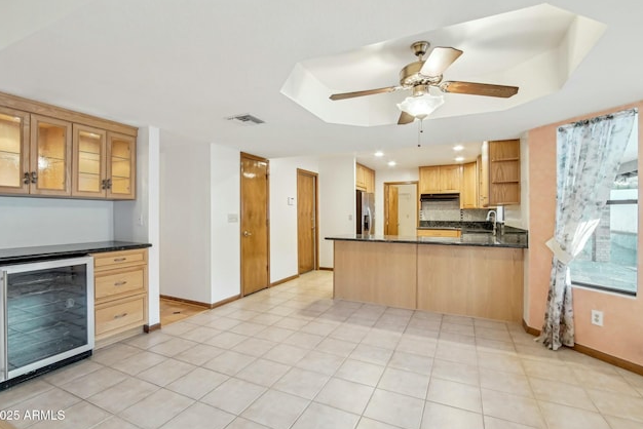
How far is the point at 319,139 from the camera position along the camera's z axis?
3690 mm

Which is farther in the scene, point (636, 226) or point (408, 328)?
point (408, 328)

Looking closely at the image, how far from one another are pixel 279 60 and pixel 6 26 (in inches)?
55.0

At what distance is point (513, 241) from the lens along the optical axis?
361cm

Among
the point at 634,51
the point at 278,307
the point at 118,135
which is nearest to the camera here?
the point at 634,51

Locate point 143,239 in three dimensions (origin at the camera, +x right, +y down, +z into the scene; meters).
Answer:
(-1.91, 0.27, 3.26)

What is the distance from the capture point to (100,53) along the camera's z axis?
1738 mm

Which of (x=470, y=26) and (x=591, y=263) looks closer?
(x=470, y=26)

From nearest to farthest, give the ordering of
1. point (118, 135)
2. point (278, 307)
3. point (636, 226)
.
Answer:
1. point (636, 226)
2. point (118, 135)
3. point (278, 307)

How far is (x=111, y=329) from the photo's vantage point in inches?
111

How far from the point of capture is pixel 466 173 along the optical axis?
22.0ft

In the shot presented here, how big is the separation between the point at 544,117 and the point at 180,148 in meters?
4.21

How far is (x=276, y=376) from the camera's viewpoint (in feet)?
7.62

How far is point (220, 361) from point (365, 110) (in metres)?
2.72

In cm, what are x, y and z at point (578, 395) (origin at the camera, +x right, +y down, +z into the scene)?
(175, 124, 209)

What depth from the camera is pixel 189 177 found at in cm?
412

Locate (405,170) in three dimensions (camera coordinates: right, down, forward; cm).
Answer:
(210, -109, 770)

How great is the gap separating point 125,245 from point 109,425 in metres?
1.67

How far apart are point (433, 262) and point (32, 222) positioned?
14.0ft

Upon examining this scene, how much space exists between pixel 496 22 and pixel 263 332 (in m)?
3.19

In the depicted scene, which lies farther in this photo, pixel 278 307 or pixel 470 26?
pixel 278 307

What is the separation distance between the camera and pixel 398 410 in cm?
193

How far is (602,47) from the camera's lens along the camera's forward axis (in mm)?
1643
